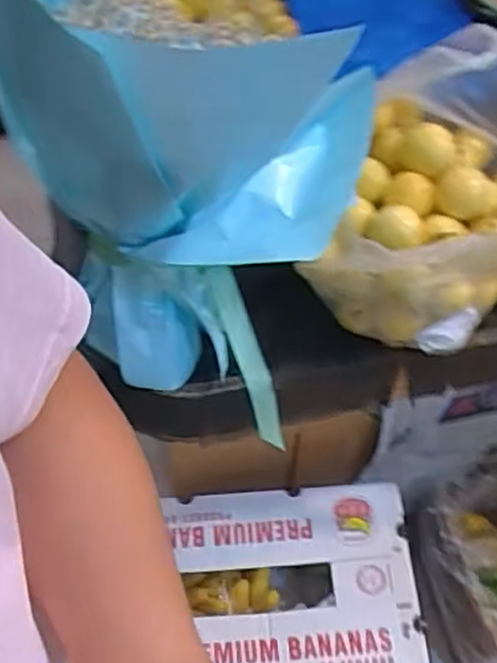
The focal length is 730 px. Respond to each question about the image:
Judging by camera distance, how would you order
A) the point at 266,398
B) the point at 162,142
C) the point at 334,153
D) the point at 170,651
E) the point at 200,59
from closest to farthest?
the point at 170,651, the point at 200,59, the point at 162,142, the point at 334,153, the point at 266,398

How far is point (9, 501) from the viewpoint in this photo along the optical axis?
0.945 ft

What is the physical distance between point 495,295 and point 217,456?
0.52m

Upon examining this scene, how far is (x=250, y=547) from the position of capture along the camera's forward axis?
105.6 centimetres

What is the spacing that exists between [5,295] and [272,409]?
0.52 metres

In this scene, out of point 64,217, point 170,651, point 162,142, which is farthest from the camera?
point 64,217

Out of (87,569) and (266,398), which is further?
(266,398)

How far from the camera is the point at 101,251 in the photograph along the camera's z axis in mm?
668

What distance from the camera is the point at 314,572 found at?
1.09 m

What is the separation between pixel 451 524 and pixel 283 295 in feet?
2.51

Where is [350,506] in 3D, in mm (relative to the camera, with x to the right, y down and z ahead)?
(156, 269, 1101)

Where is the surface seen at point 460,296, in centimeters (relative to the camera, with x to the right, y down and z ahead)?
(20.3, -3.2, 70.6)

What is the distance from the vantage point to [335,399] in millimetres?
830

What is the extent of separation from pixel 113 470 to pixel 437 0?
747 millimetres

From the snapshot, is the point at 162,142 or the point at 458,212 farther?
the point at 458,212

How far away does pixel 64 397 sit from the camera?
37.4 centimetres

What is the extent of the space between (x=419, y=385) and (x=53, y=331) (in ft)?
1.97

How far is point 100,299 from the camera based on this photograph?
750mm

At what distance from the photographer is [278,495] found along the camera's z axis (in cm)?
111.1

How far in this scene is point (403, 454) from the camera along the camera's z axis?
1.24 meters

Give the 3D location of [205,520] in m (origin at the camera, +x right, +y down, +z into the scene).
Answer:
(-0.065, 0.284, 1.078)

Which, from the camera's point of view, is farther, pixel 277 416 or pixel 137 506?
pixel 277 416

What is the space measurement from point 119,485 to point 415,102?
538mm
